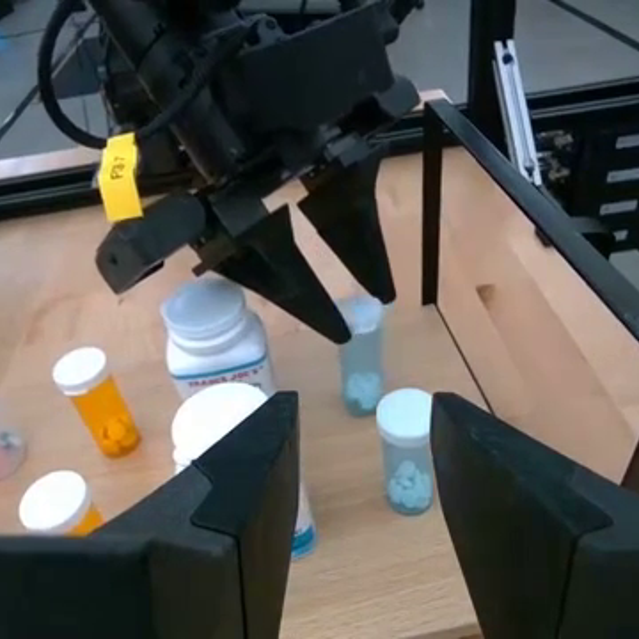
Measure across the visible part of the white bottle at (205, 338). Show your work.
Physical size ≈ 4.7 cm
Edges: (167, 343), (264, 333)
Size in the image = √((264 - 167)² + (343 - 333)²) = 98 px
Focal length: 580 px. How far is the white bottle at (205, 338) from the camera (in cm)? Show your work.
Distance = focal length · physical size / size in the image = 580 · 4.7 / 98 = 27.8 cm
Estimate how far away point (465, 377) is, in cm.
32.7
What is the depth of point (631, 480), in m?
0.170
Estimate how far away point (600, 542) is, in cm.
5.6
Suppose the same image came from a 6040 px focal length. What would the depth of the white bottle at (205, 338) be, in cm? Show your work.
Distance = focal length · physical size / size in the image = 6040 · 4.7 / 98 = 289.7 cm
